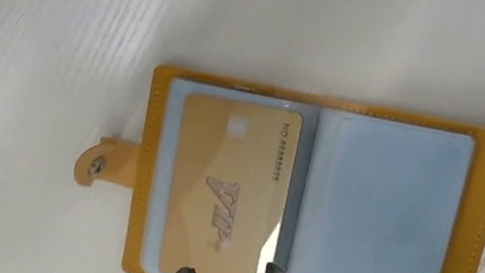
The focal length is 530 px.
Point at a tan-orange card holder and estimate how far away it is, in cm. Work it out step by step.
Position in the image: (254, 148)
Opposite edges: (103, 140), (480, 258)
Apparent span = √((480 - 103)² + (258 - 140)²) = 395 px
True span ≈ 17.8 cm
Depth = focal length × true span / apparent span = 530 × 17.8 / 395 = 23.9 cm
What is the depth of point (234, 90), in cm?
23.5
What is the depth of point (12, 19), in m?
0.27
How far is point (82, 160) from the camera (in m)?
0.23
